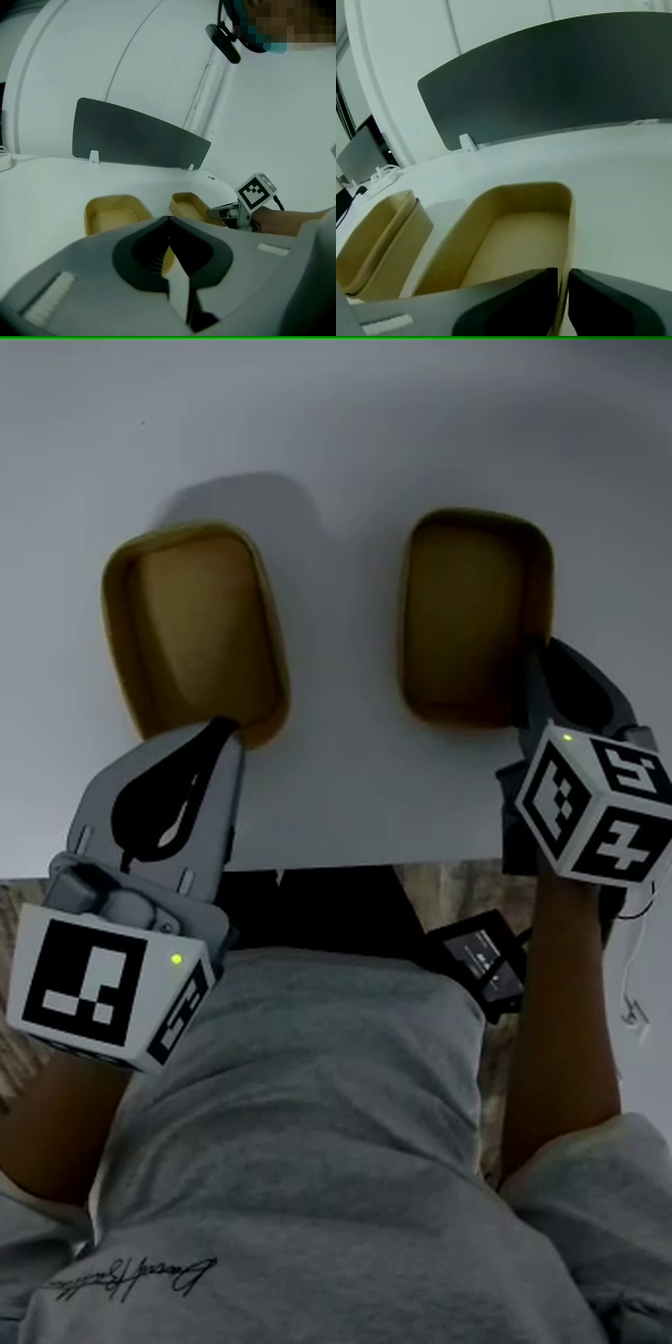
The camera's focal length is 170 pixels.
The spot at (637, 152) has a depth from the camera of 222 millimeters.
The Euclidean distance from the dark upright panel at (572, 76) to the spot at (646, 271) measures 376 millimeters.
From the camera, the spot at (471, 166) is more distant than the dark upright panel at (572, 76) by 108 millimeters.
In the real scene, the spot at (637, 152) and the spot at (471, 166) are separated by 369 millimeters, point to point.
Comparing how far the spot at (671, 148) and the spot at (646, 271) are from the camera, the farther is the spot at (671, 148).
